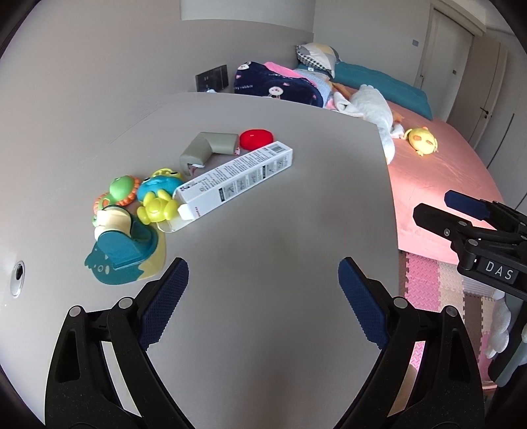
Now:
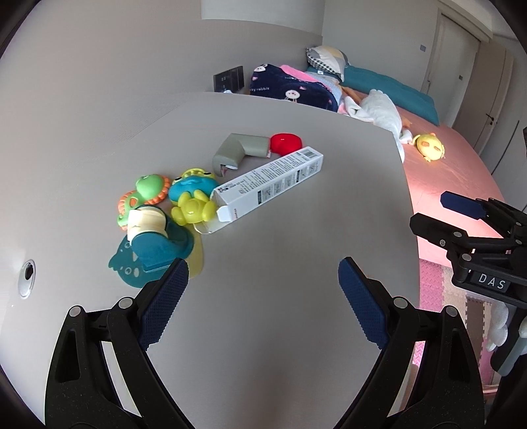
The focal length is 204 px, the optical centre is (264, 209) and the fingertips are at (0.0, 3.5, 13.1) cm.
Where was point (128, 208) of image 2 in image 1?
[100, 209]
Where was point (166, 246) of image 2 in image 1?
[131, 245]
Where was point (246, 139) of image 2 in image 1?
[215, 137]
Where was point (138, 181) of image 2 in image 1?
[112, 183]
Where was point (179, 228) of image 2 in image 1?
[144, 227]
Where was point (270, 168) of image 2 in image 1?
[233, 165]
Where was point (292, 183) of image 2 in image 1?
[259, 179]
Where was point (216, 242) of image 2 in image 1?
[180, 240]
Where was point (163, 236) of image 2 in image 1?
[126, 235]
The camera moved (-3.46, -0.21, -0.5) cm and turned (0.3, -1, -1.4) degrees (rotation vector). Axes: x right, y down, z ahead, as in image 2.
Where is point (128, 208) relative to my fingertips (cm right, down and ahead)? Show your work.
Match in image 1: (100, 209)
Lens distortion: too large to triangulate
Depth ≈ 18.1 cm
Right of the camera ≈ -14.4 cm
Down from the camera ≈ -0.2 cm
From the fingertips = (right, down, depth) − fingertips = (-14.4, -0.2, 18.1) − (0.0, 3.5, 13.1) = (-14.4, -3.7, 5.0) cm
Between the fingers? no
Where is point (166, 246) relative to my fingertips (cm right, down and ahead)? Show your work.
Match in image 1: (131, 245)
Lens distortion: too large to triangulate
Depth ≈ 15.6 cm
Right of the camera ≈ -8.3 cm
Down from the camera ≈ 3.1 cm
From the fingertips = (right, down, depth) − fingertips = (-8.3, 3.1, 15.6) − (0.0, 3.5, 13.1) = (-8.3, -0.4, 2.5) cm
Between the fingers? no
